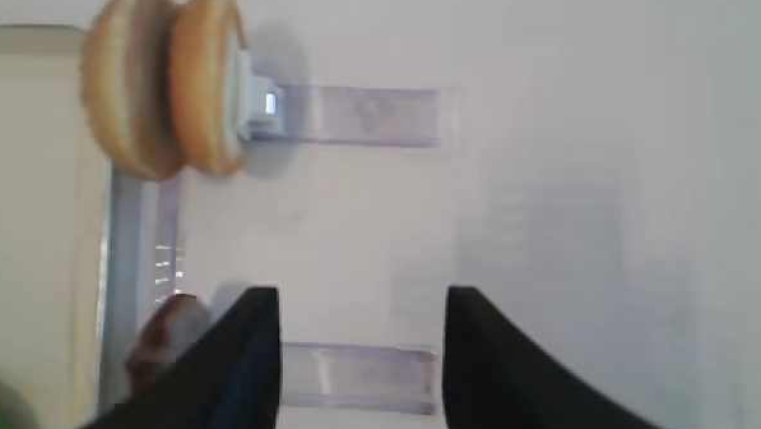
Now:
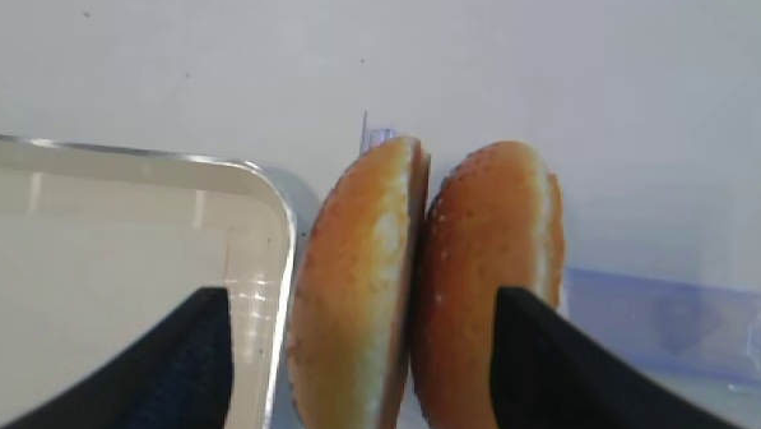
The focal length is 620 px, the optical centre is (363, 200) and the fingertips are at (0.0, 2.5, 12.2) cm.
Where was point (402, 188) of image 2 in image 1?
[129, 2]
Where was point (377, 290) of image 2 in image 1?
[111, 51]
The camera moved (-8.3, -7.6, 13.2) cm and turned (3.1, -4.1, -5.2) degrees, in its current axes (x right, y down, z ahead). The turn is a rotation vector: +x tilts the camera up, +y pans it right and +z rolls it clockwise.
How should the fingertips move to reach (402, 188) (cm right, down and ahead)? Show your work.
Same point in image 1: (129, 2)
Lens distortion: small
Corrected for the turn = (129, 2) rotated by (-3.1, 4.1, 5.2) degrees = (198, 25)
Disparity in x = 198 - 402 = -204 px
Pixels from centre = 198 - 363 = -165 px
Depth = (focal length × move right - pixels from centre × move ahead) / disparity = (620 × (-8.3) - (-165) × 13.2) / (-204) = (-5146 - (-2178)) / (-204) = -2968 / (-204) = 14.5 cm
Right of the camera = (x - centre x) × depth / focal length = (402 - 363) × 14.5 / 620 = 0.9 cm
Down from the camera = (y - centre y) × depth / focal length = (188 - 200) × 14.5 / 620 = -0.3 cm
Offset = (right, down, depth) - fingertips = (0.9, -0.3, 14.5) - (0.0, 2.5, 12.2) = (0.9, -2.8, 2.3) cm
Is that point where the fingertips would close? no
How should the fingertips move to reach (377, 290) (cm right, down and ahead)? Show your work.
Same point in image 1: (111, 51)
Lens distortion: small
Corrected for the turn = (111, 51) rotated by (-3.1, 4.1, 5.2) degrees = (176, 70)
Disparity in y = 70 - 290 = -220 px
Pixels from centre = 70 - 200 = -130 px
Depth = (focal length × move down - pixels from centre × move ahead) / disparity = (620 × (-7.6) - (-130) × 13.2) / (-220) = (-4712 - (-1716)) / (-220) = -2996 / (-220) = 13.6 cm
Right of the camera = (x - centre x) × depth / focal length = (377 - 363) × 13.6 / 620 = 0.3 cm
Down from the camera = (y - centre y) × depth / focal length = (290 - 200) × 13.6 / 620 = 2.0 cm
Offset = (right, down, depth) - fingertips = (0.3, 2.0, 13.6) - (0.0, 2.5, 12.2) = (0.3, -0.5, 1.4) cm
Is that point where the fingertips would close? maybe
